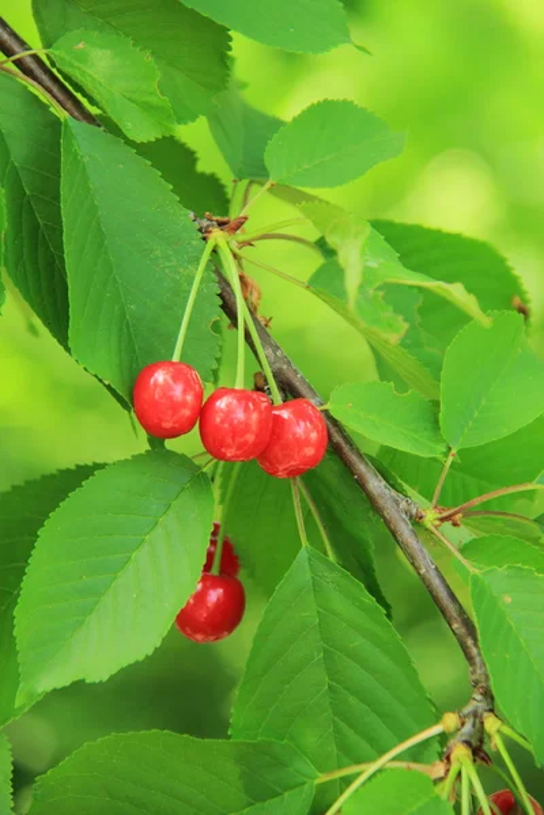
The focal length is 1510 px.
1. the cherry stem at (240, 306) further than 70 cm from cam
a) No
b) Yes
a
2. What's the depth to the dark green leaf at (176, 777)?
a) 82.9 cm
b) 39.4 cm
b
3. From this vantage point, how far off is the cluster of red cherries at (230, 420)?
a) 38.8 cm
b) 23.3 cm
a
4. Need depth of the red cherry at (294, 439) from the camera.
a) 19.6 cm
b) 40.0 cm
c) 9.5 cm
b
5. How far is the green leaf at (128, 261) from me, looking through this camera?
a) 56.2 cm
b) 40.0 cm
b
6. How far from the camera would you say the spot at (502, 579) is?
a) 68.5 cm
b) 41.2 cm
b
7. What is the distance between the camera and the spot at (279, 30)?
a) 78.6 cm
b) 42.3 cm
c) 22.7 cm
b
